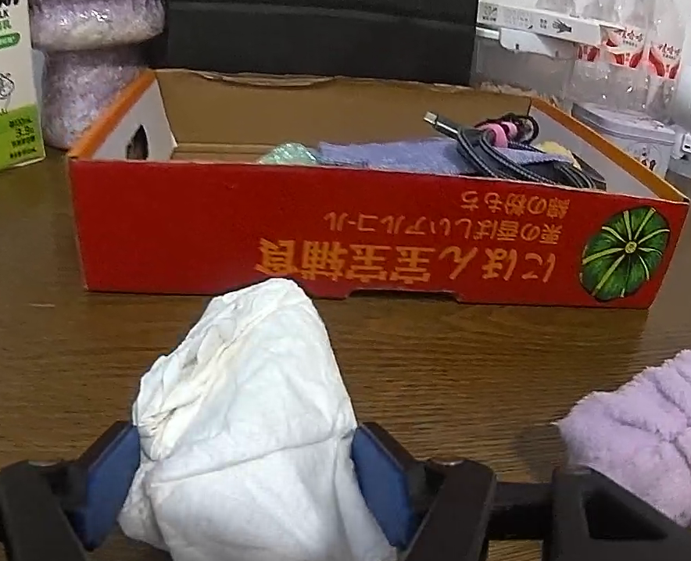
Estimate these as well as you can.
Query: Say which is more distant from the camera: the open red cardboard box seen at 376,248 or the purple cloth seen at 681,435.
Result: the open red cardboard box
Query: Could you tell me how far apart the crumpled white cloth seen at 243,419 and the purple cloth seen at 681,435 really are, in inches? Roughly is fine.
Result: 5 in
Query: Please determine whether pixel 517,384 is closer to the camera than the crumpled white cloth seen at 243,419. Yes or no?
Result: no
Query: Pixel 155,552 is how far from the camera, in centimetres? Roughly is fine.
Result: 16 cm
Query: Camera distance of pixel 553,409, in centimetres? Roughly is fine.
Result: 24 cm
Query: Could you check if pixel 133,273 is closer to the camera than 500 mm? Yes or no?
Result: yes
